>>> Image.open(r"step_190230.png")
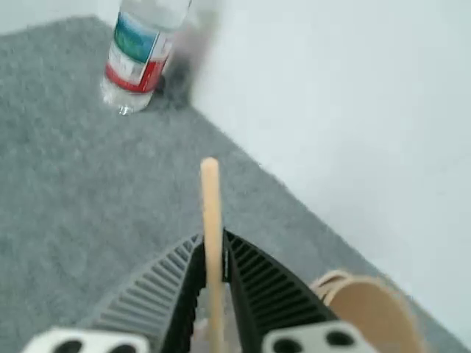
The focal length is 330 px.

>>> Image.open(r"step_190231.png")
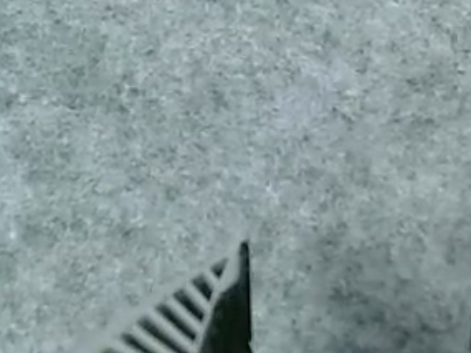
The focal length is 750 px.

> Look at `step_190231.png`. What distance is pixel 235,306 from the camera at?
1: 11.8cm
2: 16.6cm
1
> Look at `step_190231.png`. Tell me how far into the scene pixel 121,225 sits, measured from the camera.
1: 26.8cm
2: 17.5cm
2
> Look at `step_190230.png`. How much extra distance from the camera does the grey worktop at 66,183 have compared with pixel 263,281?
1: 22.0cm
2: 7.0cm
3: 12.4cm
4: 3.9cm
1
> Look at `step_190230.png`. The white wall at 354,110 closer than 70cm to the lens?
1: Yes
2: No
1
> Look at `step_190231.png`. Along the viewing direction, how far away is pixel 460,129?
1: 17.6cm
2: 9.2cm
1
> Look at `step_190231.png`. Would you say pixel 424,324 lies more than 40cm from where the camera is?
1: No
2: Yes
1
